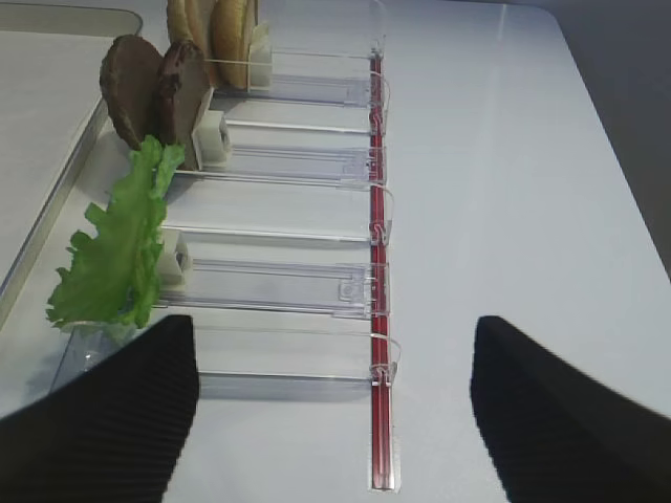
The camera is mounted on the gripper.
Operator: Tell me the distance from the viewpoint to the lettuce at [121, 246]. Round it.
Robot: Roughly 26 centimetres.
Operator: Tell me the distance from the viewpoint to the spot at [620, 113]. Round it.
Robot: Roughly 69 centimetres.
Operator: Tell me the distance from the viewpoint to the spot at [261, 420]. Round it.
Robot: Roughly 28 centimetres.
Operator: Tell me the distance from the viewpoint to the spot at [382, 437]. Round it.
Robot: Roughly 28 centimetres.
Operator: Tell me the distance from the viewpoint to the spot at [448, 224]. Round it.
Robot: Roughly 38 centimetres.
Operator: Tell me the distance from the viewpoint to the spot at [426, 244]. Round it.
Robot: Roughly 36 centimetres.
